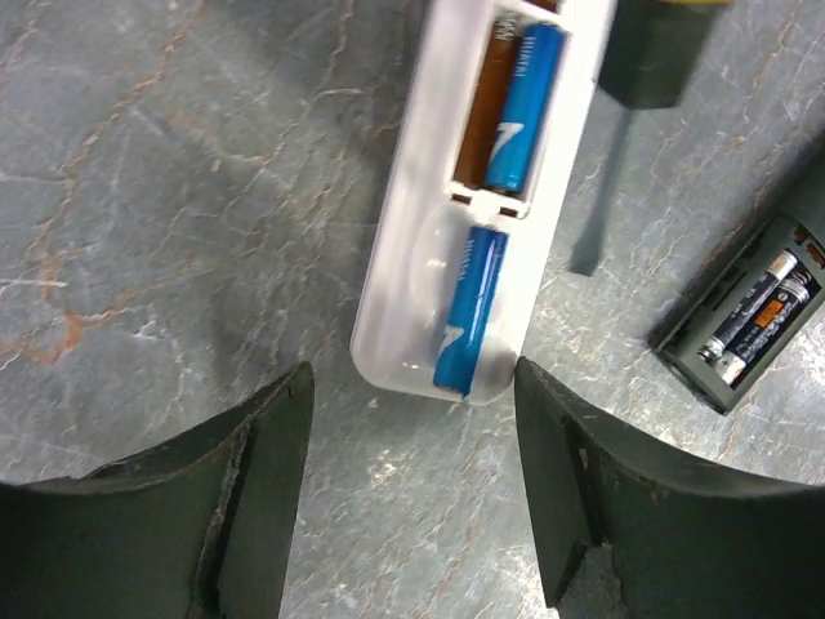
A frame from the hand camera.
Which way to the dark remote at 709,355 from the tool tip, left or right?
Right
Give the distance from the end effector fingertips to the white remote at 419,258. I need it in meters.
About 0.04 m
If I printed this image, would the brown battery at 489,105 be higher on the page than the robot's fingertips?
Yes
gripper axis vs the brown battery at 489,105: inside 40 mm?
No
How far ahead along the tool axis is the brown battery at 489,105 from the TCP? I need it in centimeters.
About 4 cm
